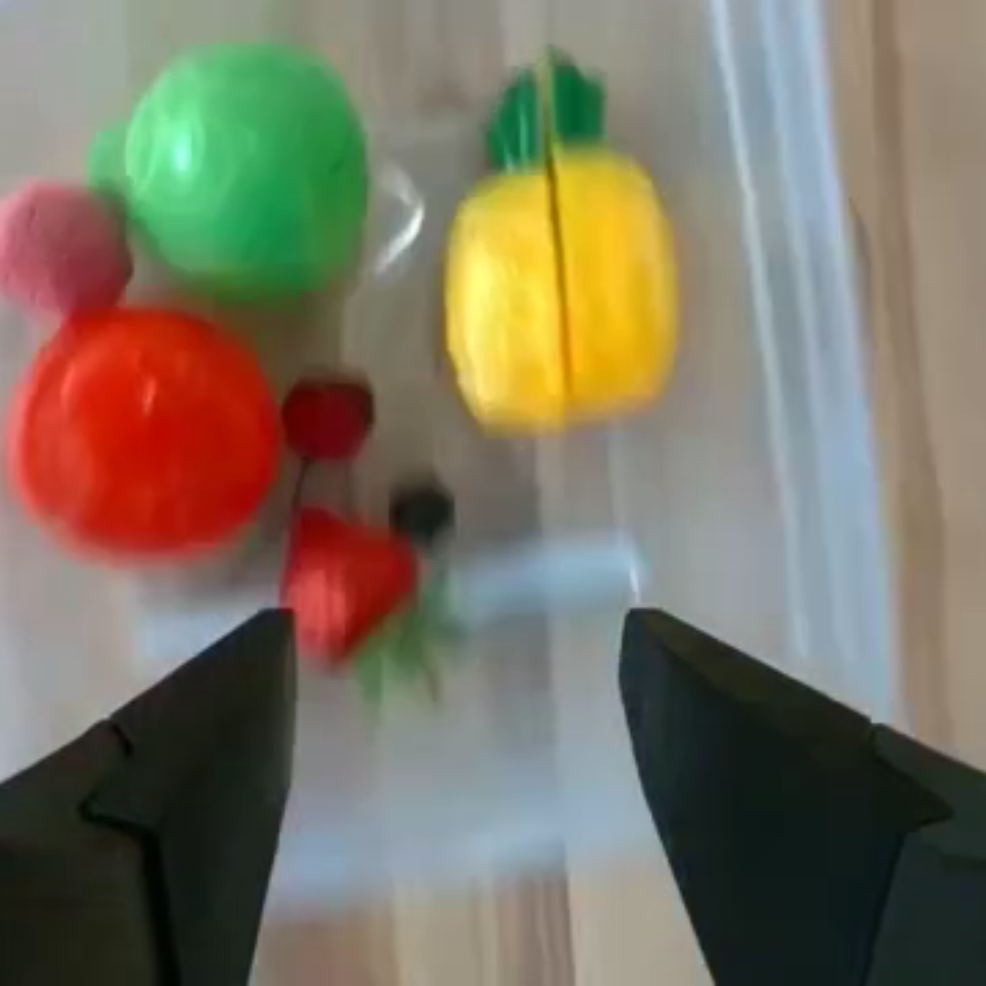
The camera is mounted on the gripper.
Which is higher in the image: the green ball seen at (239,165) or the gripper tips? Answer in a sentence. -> In the image, the green ball seen at (239,165) appears higher than the gripper tips.
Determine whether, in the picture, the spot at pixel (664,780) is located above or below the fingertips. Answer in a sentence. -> The spot at pixel (664,780) appears below the fingertips in the picture.
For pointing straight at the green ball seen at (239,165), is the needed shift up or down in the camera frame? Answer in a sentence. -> In the wrist camera frame, the gripper points at the green ball seen at (239,165) by going up.
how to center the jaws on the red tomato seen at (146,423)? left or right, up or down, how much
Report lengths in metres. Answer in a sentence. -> To point right at the red tomato seen at (146,423), I need to shift 0.058m left and 0.011m up.
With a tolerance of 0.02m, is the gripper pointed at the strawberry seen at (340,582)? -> Nope
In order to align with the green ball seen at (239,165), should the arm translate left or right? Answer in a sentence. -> The green ball seen at (239,165) is positioned to the gripper's left.
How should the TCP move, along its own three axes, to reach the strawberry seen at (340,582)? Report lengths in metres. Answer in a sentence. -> The hand-frame displacement from the fingertips to the strawberry seen at (340,582) is 0.023m left, 0.029m down and 0.084m forward.
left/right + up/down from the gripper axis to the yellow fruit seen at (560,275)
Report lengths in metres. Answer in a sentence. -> The lateral and vertical move bringing the gripper in line with the yellow fruit seen at (560,275) is 0.021m right and 0.038m up.
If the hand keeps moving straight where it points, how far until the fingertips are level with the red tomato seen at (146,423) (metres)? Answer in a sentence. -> Moving straight along its axis, the tool tip reaches the level of the red tomato seen at (146,423) after 0.069m.
